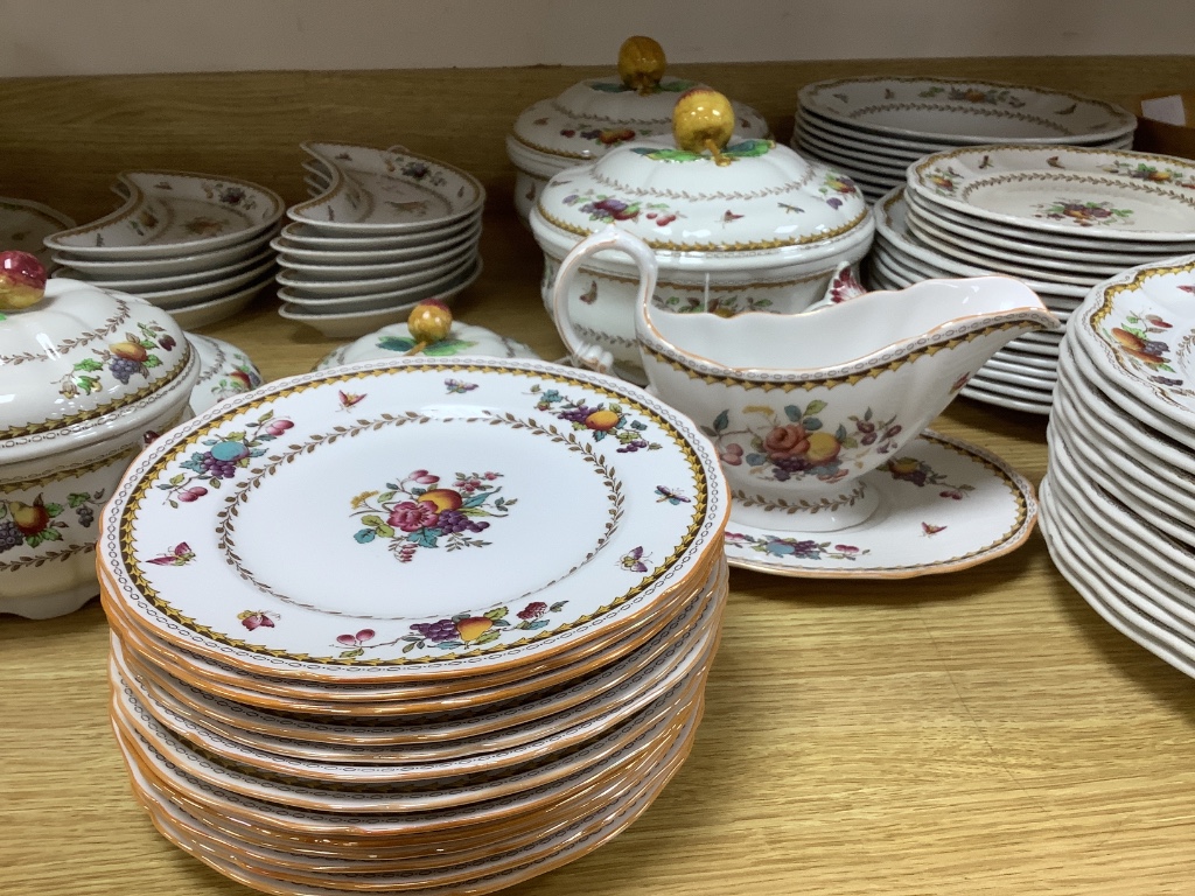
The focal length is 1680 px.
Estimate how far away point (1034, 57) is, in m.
1.568
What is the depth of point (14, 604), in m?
0.984
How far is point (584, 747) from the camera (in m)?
0.794
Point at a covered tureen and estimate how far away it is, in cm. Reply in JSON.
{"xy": [700, 225], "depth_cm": 110.2}
